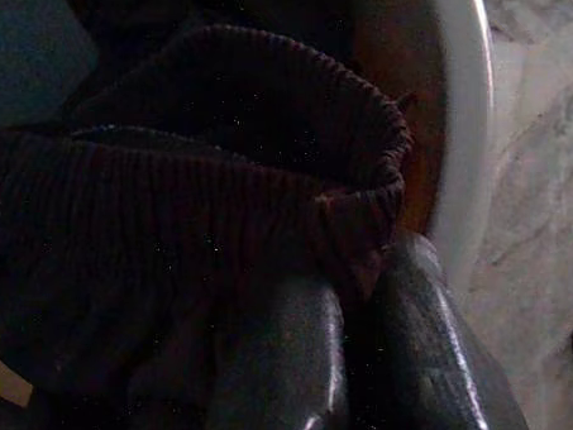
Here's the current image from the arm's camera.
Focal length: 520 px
depth from camera for the point at (519, 261)
No need to be exact.
The depth is 66 centimetres.
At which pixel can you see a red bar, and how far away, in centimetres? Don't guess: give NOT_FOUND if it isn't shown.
NOT_FOUND
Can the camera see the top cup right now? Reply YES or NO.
NO
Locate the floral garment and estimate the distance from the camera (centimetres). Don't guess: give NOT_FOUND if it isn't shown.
NOT_FOUND
Give a pixel on a dark maroon garment, and its distance along the optical axis in centimetres. Don't guess: give NOT_FOUND if it isn't shown.
(192, 171), 10 centimetres
